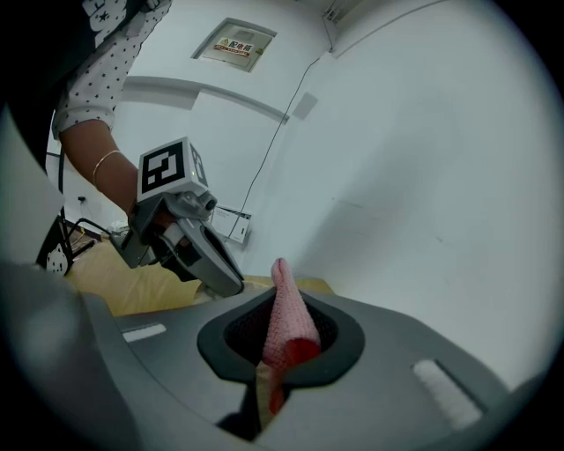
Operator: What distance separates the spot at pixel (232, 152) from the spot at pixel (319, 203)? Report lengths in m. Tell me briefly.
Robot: Straight-line distance, the spot at pixel (232, 152) to the spot at pixel (319, 203): 0.705 m.
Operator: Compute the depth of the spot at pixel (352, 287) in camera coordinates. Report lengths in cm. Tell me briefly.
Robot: The distance between the lens and the spot at pixel (352, 287) is 30.0 cm.
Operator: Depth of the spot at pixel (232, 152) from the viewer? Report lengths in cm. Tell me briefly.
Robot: From the lens, the spot at pixel (232, 152) is about 80.9 cm away.
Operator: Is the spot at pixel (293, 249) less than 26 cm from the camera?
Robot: nope
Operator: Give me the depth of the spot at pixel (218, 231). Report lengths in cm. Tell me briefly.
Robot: The depth of the spot at pixel (218, 231) is 94.5 cm.
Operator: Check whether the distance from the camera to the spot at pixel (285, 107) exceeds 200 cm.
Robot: nope
